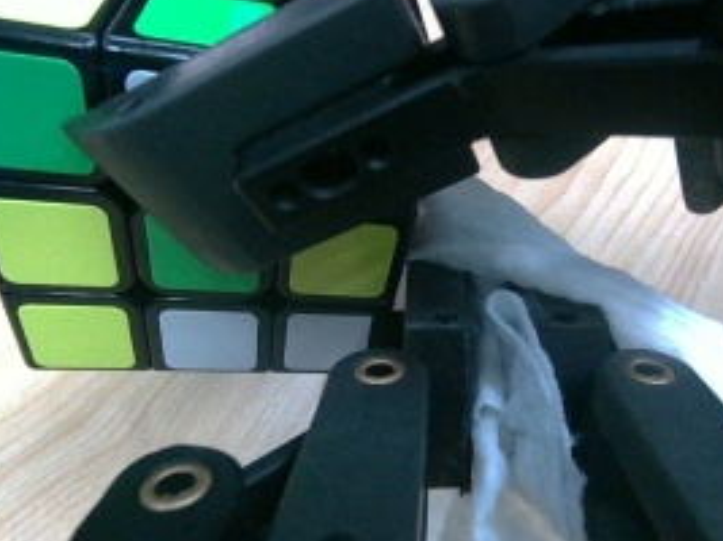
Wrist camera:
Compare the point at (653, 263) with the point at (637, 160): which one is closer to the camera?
point at (653, 263)

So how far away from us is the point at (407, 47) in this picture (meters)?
0.046

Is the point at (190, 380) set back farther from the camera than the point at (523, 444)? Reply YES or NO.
YES

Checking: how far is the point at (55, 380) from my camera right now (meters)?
0.204

